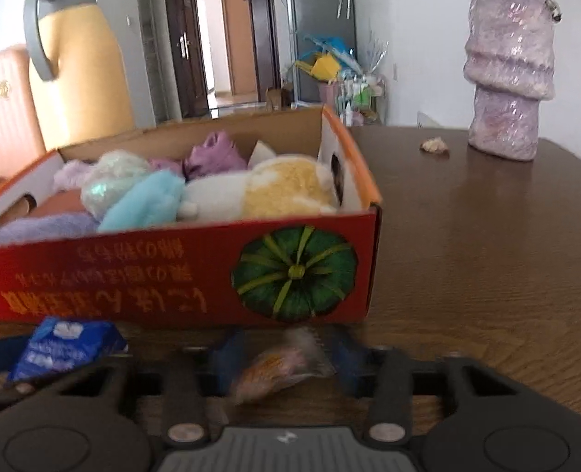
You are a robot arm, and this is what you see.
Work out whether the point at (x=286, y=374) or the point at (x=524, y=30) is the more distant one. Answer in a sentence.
Of the point at (x=286, y=374) and the point at (x=524, y=30), the one farther from the camera is the point at (x=524, y=30).
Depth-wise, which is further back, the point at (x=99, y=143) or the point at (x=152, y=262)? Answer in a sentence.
Between the point at (x=99, y=143) and the point at (x=152, y=262), the object deeper in the scene is the point at (x=99, y=143).
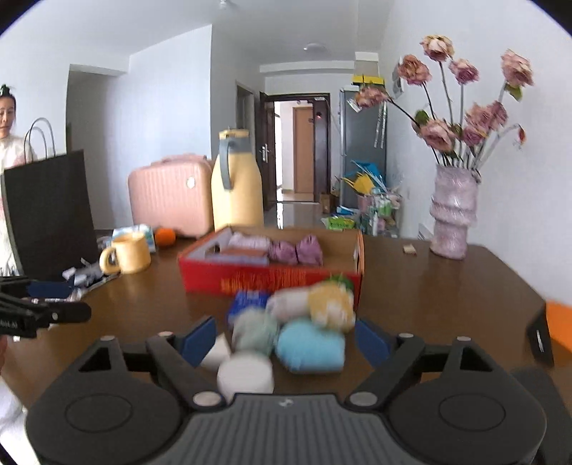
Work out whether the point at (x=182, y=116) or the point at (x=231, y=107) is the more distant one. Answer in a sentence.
Of the point at (x=182, y=116) and the point at (x=231, y=107), the one farther from the camera is the point at (x=231, y=107).
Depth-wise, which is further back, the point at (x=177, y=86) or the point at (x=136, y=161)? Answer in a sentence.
Between the point at (x=177, y=86) and the point at (x=136, y=161), the object deeper in the scene is the point at (x=136, y=161).
